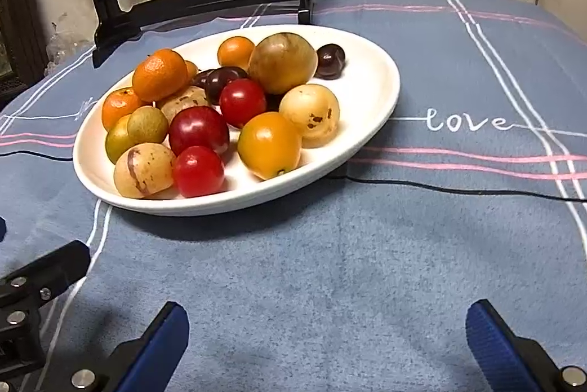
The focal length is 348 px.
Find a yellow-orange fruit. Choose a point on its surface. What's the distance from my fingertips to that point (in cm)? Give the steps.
Where the fingertips would meet: at (332, 303), depth: about 12.9 cm
Yellow-orange fruit: at (269, 145), depth: about 18.2 cm
Ahead = object depth - fingertip depth = 18.2 - 12.9 = 5.3 cm
Right of the fingertips: about -3.4 cm
Down from the fingertips: about -6.9 cm
Distance = sqrt(ahead^2 + right^2 + down^2) = sqrt(5.3^2 + (-3.4)^2 + (-6.9)^2) = 9.3 cm
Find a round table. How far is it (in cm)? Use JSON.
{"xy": [502, 261], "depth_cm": 16.0}
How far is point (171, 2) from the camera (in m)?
0.441
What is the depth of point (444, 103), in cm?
25.6
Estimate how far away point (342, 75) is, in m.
0.279
